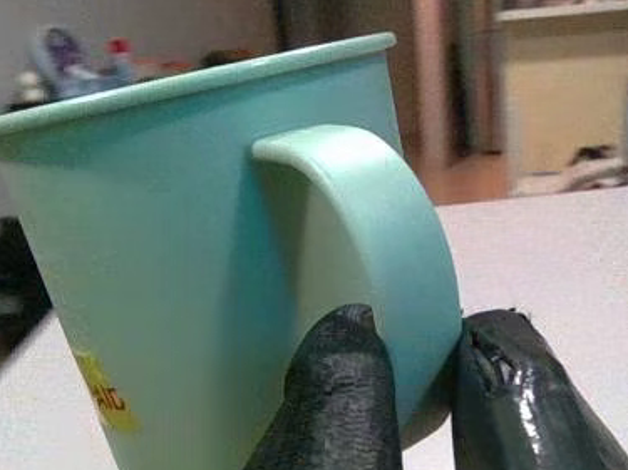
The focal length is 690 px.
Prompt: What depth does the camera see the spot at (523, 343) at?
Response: 0.077 metres, roughly.

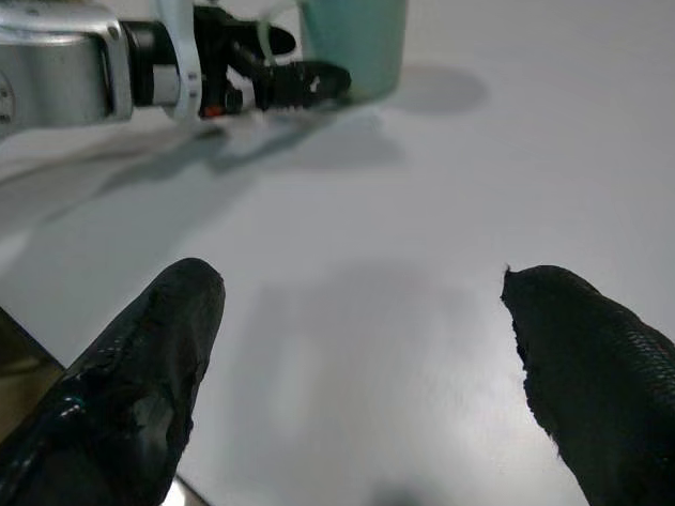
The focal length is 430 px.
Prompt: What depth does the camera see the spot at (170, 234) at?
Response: 0.254 metres, roughly.

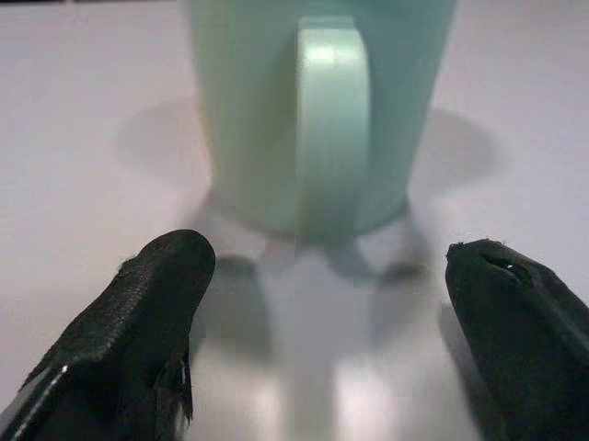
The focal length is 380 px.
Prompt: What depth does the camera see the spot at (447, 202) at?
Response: 0.143 metres, roughly.

